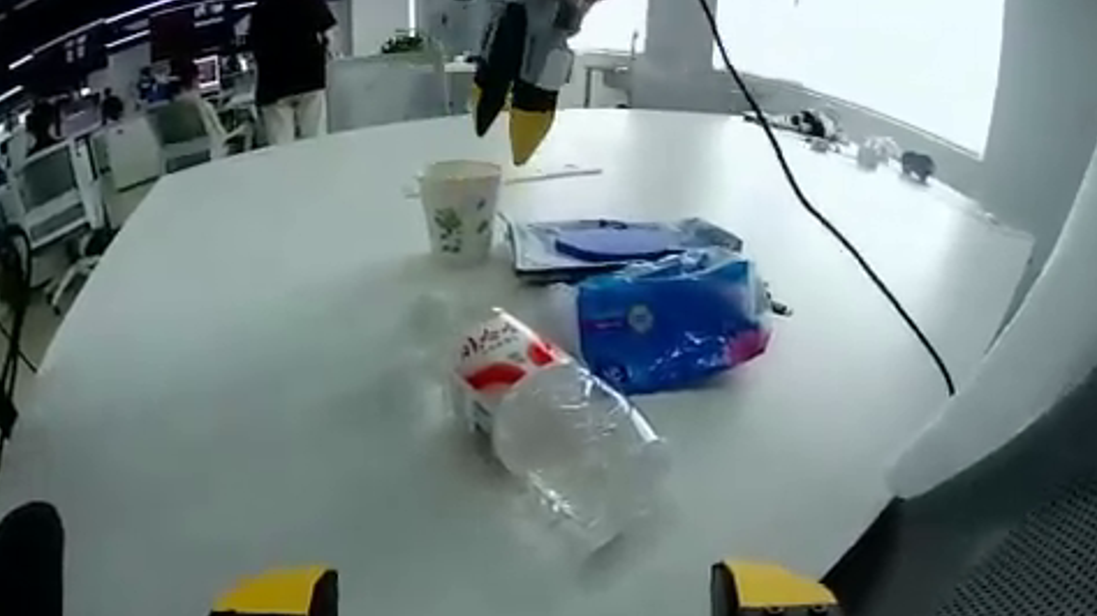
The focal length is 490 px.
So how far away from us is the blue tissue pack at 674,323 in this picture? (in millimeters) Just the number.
309
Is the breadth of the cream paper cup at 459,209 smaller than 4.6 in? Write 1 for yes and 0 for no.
1
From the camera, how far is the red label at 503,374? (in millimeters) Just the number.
221
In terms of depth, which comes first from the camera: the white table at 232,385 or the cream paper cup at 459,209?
white table
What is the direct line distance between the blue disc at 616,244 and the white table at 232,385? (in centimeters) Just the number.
33.8
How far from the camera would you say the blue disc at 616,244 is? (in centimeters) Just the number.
43.1
